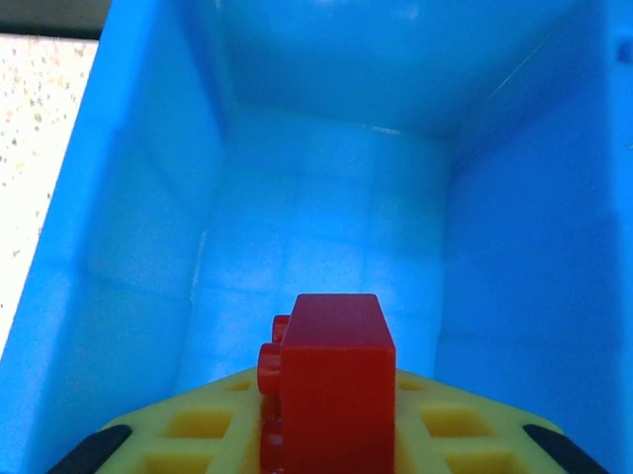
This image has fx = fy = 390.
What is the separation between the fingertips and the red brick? Around 1.2 inches.
